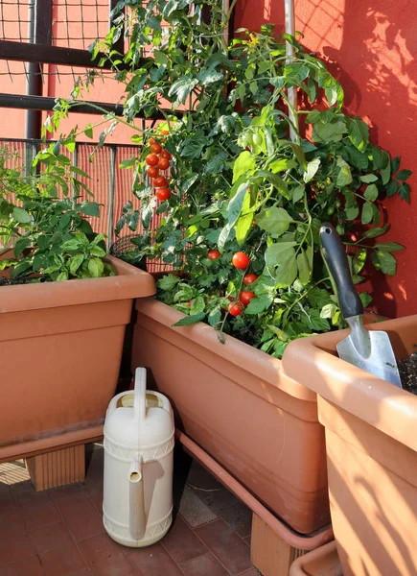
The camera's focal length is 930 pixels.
What's your best estimate of how long the white plastic watering can is?
1ft.

How far into the scene is the vertical metal bar @ (111, 194), counting from the camera?
8ft.

I'm wondering whether the white plastic watering can is less wide than 0.2ft. (yes/no)
No.

